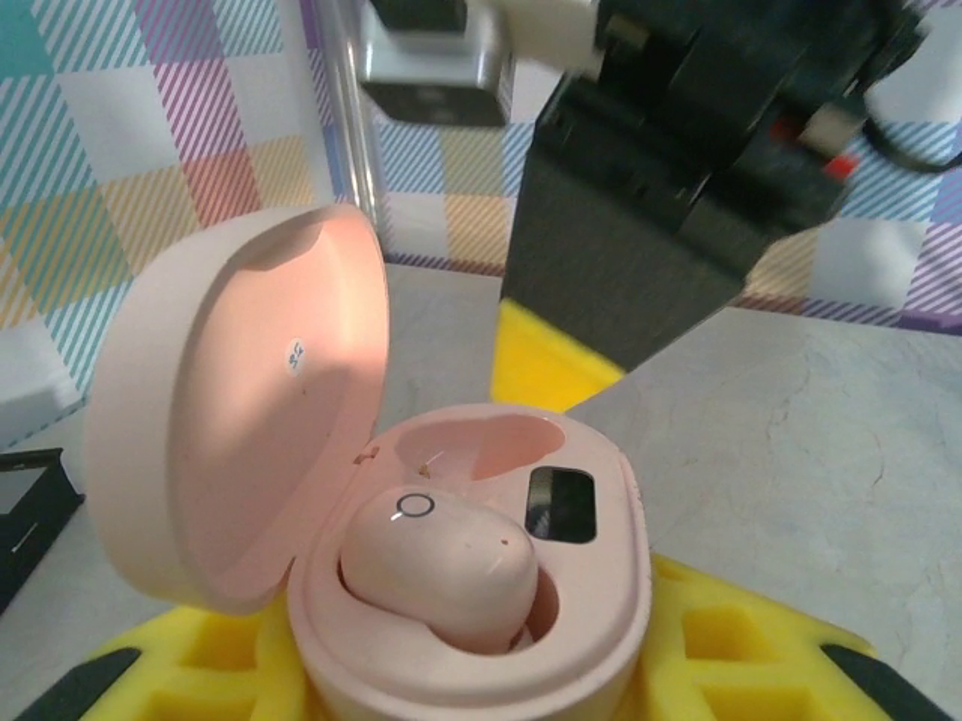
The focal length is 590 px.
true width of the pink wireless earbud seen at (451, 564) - 1.3 cm
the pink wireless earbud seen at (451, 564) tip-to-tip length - 2.0 cm
